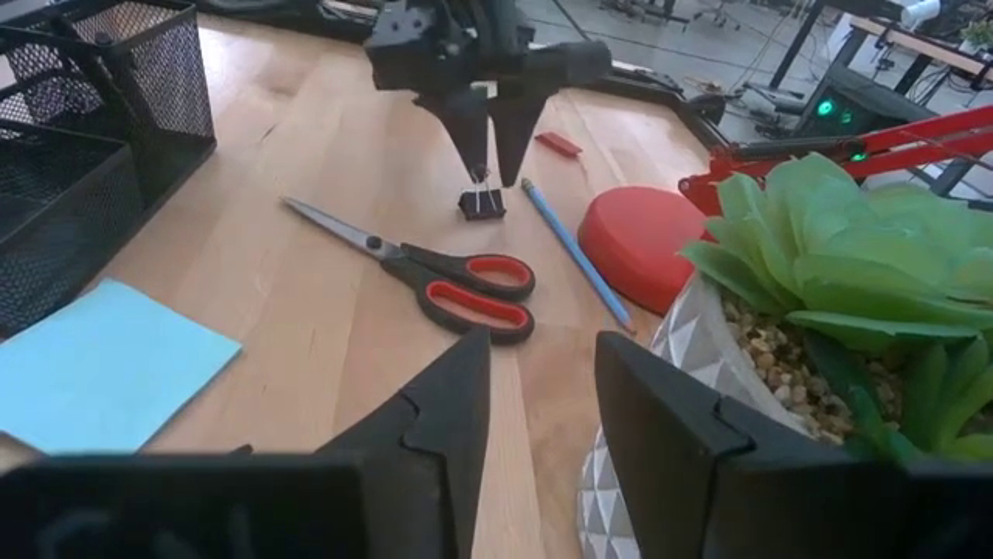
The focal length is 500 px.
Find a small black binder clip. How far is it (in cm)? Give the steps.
Location: (483, 204)
Edge pixels: (458, 206), (503, 202)
Apparent size = √((503 - 458)² + (206 - 202)²) = 45 px
Physical size ≈ 3.6 cm
Distance from the camera = focal length · physical size / apparent size = 500 · 3.6 / 45 = 40.0 cm
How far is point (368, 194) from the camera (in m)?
0.378
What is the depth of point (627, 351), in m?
0.090
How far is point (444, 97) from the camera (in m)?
0.361
